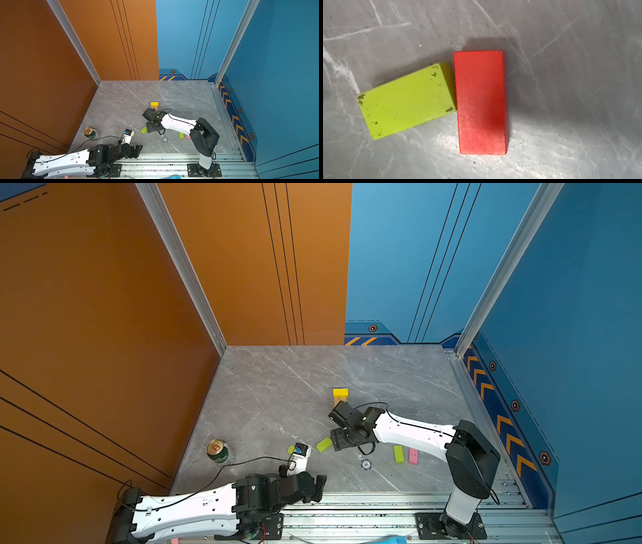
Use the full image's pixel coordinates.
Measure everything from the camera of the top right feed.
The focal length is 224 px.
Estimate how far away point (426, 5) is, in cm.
14.7
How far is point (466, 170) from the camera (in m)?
0.157
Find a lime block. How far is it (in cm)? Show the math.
Pixel: (407, 101)
Opposite edges: (365, 119), (454, 84)
Apparent size = √((454 − 365)² + (119 − 84)²) = 96 px
Physical size ≈ 6.2 cm
Distance from the camera = focal length × physical size ÷ apparent size = 224 × 6.2 ÷ 96 = 14.5 cm
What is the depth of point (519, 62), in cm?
14.5
